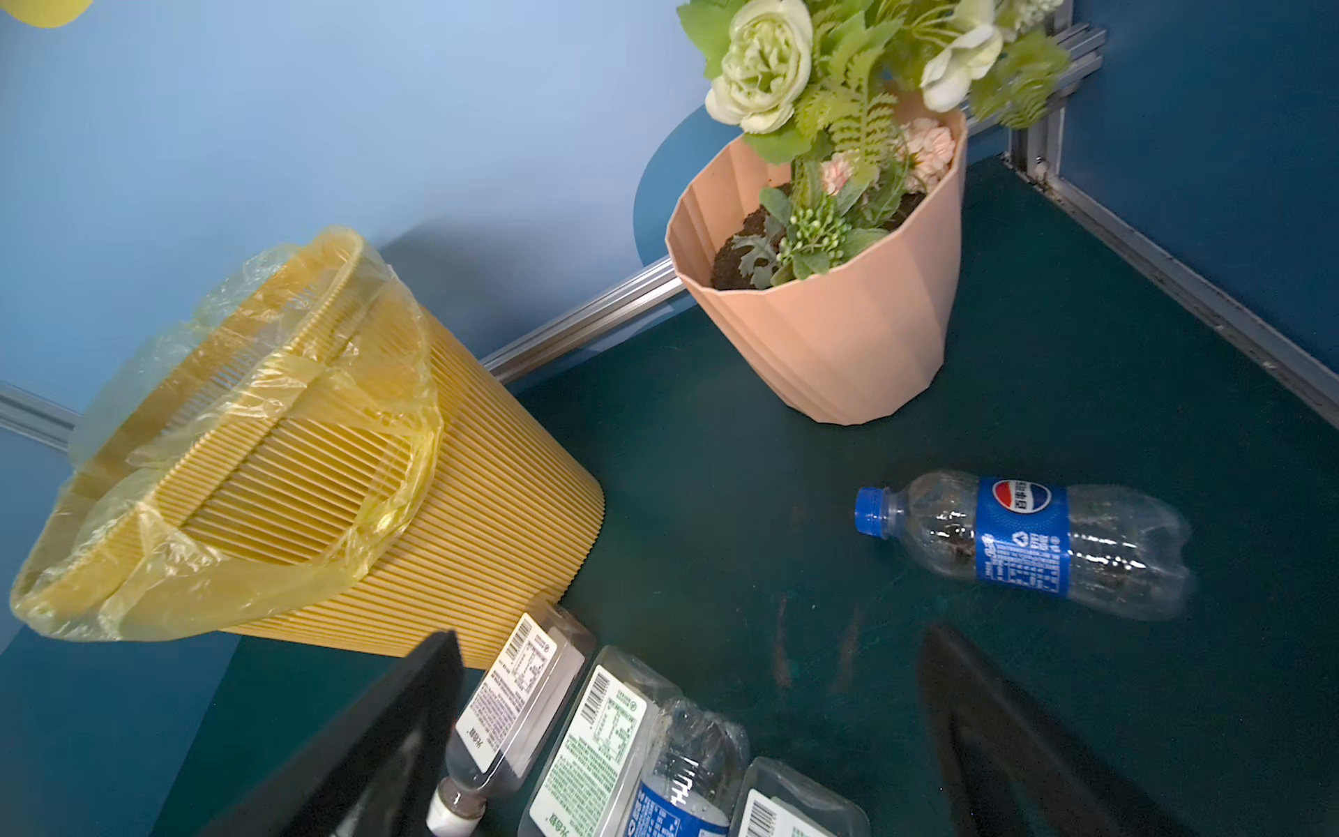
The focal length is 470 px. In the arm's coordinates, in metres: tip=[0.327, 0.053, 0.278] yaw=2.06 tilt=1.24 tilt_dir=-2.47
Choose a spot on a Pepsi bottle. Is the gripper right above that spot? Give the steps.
Pepsi bottle: at (1029, 539)
Going straight down, the gripper lands at: (888, 764)
Error right in the image ~ 0.106 m
Error up in the image ~ 0.080 m
Image right, in the arm's axes = (cos(yaw), sin(yaw)) = (cos(2.06), sin(2.06)) = (-0.470, 0.883)
Image up, in the arm's axes = (-sin(yaw), cos(yaw)) = (-0.883, -0.470)
Move = error right * image right + error up * image up = 0.106 * (-0.470, 0.883) + 0.080 * (-0.883, -0.470) = (-0.120, 0.056) m
New position = tip + move = (0.327, 0.053) + (-0.120, 0.056) = (0.207, 0.109) m
Length of the move = sqrt((-0.120)**2 + 0.056**2) = 0.132 m
Lined up (within 0.02 m)? 0.132 >= 0.02, so no
